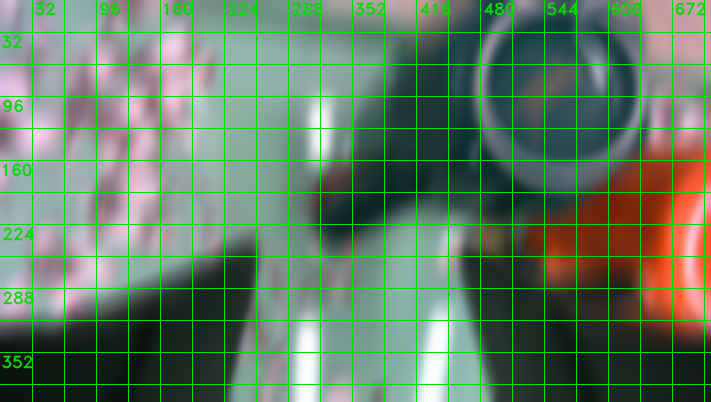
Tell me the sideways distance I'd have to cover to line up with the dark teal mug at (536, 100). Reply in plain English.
4.7 cm right to line up with the dark teal mug at (536, 100).
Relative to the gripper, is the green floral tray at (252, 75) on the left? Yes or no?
yes
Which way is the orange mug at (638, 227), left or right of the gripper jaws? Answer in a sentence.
It's right for the orange mug at (638, 227).
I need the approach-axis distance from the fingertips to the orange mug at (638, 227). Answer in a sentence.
I'd say 0.8 cm.
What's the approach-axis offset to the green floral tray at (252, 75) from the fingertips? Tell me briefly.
Estimated 9.5 cm.
